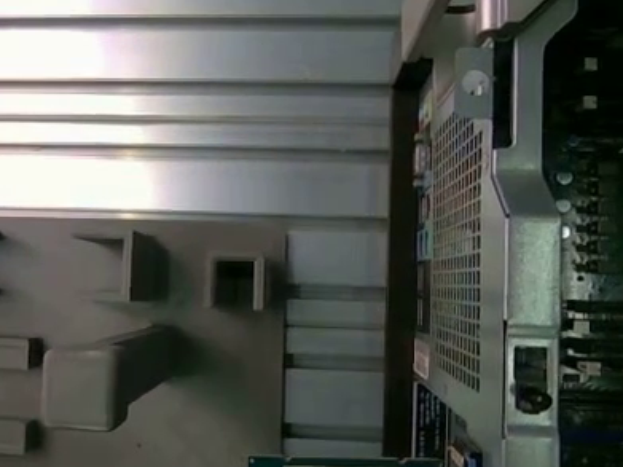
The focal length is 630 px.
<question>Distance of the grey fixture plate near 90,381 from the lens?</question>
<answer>About 22cm</answer>
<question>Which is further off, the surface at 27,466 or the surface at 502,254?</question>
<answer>The surface at 27,466</answer>
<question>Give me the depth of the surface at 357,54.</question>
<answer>About 37cm</answer>
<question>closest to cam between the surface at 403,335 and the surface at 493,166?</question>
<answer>The surface at 493,166</answer>
